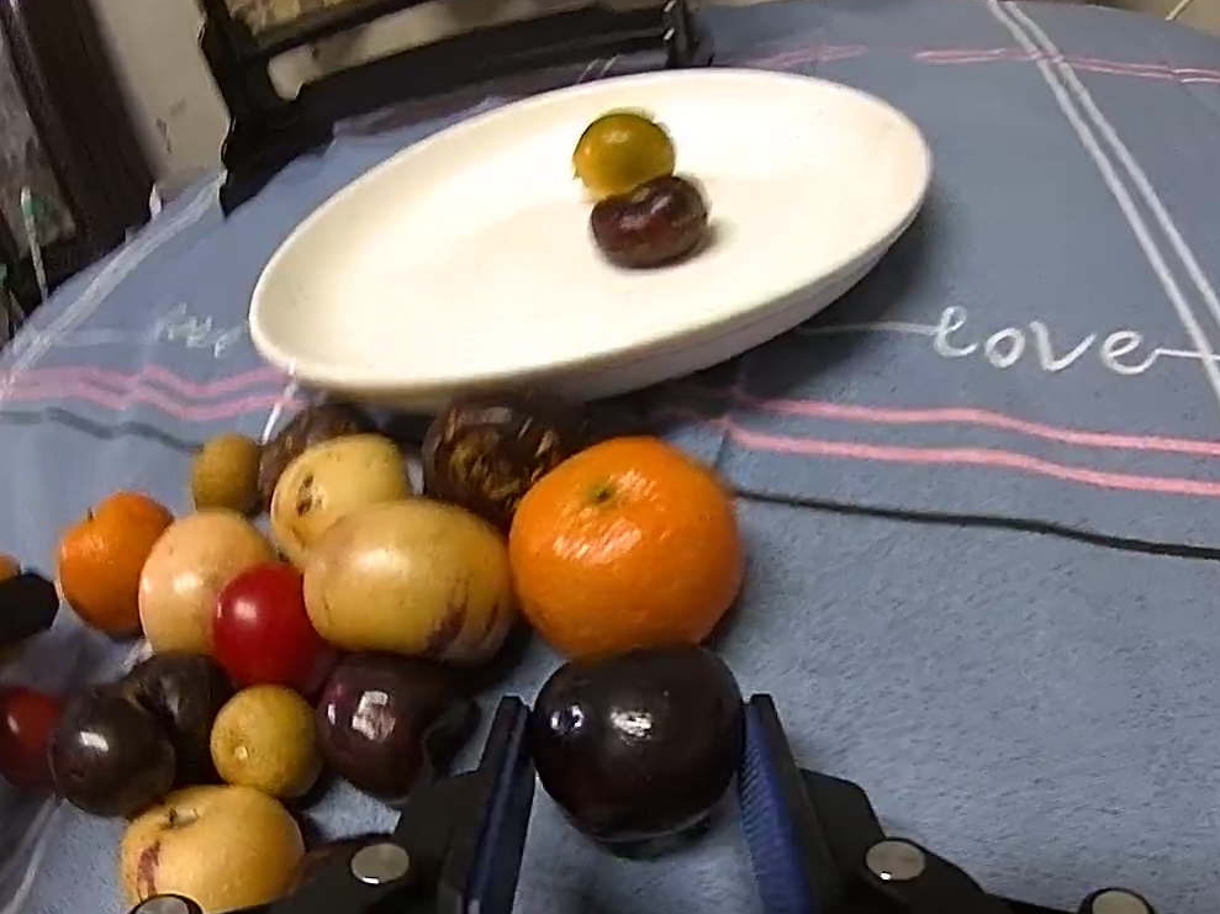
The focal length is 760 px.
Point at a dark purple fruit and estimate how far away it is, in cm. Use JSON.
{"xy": [634, 736], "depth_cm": 10.7}
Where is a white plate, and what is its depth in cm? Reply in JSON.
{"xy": [455, 269], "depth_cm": 28.6}
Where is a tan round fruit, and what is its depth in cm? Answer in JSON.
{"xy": [202, 553], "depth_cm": 17.2}
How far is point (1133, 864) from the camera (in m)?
0.100
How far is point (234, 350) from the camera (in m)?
0.297
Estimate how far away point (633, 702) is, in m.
0.110
